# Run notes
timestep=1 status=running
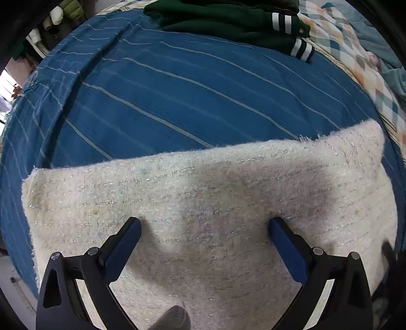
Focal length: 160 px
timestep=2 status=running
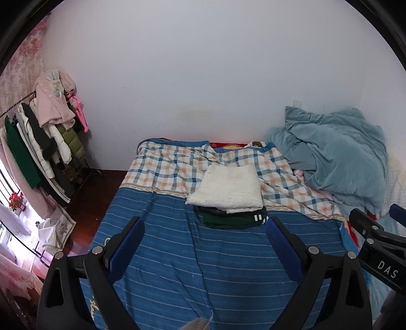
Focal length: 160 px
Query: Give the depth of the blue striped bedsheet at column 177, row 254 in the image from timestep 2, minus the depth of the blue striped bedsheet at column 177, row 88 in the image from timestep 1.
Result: 431mm
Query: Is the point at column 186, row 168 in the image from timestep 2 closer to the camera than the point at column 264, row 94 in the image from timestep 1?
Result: No
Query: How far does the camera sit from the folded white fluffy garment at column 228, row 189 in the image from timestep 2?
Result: ~640mm
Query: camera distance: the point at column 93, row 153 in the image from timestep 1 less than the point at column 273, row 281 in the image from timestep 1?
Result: No
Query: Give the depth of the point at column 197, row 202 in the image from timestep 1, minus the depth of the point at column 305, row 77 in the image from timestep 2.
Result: -647mm
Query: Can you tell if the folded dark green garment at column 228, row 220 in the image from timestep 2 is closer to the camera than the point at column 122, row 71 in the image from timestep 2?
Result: Yes
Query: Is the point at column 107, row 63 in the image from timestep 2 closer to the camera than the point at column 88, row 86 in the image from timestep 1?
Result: No
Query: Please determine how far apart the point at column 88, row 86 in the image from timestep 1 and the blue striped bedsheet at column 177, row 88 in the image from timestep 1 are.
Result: ~139mm
